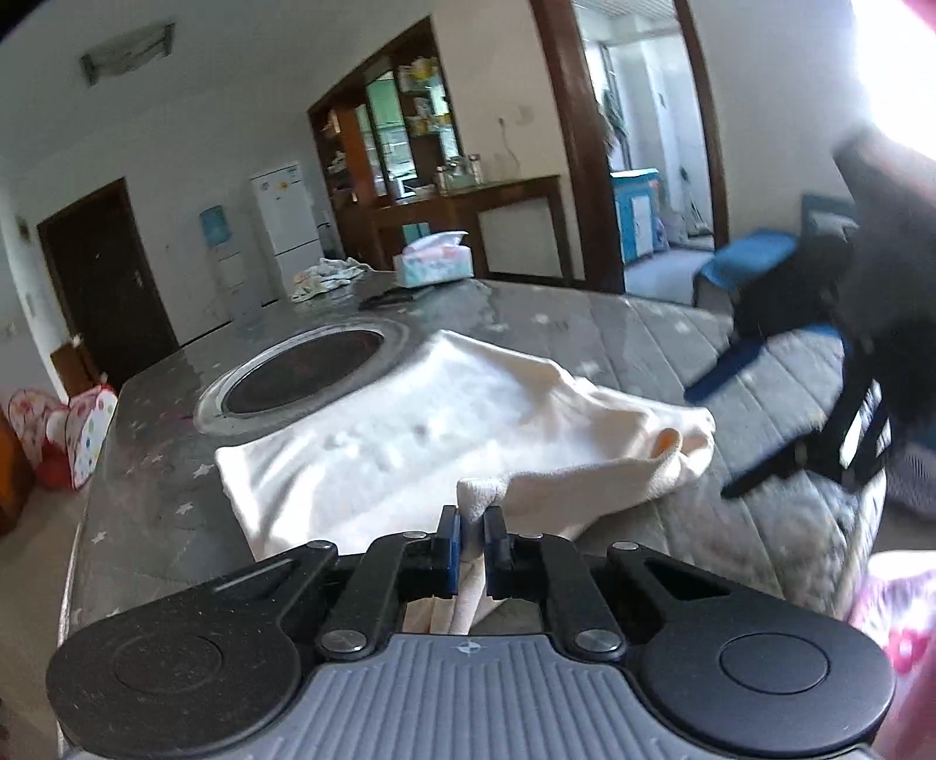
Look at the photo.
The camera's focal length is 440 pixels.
**Does the round recessed burner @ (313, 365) fall inside the right half of the frame?
[a] yes [b] no**
b

**The round recessed burner would linger in the frame longest under a pan in which direction, left or right?
[a] left [b] right**
a

